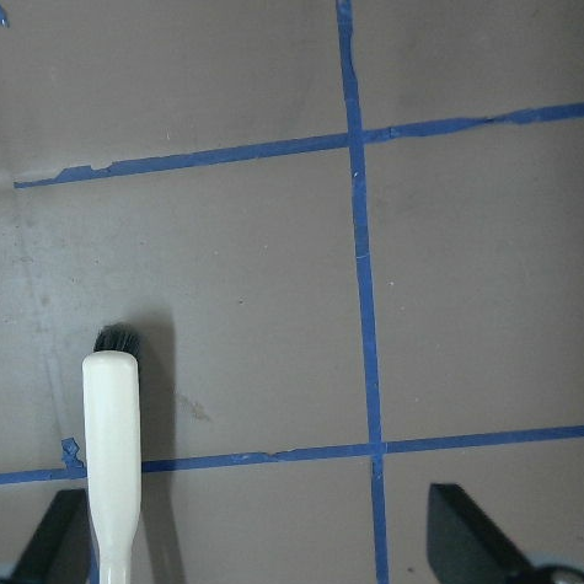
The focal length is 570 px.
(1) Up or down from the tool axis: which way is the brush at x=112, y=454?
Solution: Go down.
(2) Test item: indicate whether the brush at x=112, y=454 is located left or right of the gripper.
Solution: Left, no doubt.
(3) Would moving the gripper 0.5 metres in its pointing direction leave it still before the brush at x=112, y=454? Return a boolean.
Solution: false
